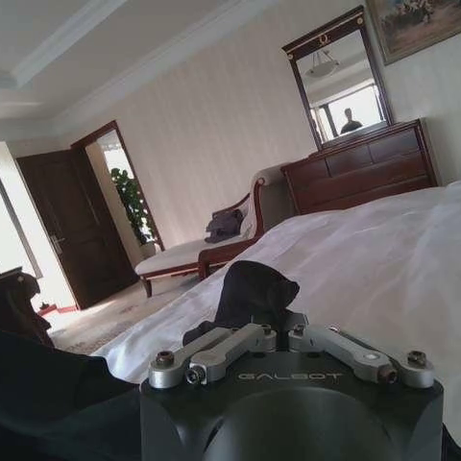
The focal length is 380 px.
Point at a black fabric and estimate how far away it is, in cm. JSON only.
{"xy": [226, 223], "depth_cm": 357.5}
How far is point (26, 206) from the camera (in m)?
4.56
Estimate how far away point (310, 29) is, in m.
3.23
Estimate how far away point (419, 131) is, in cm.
265.6
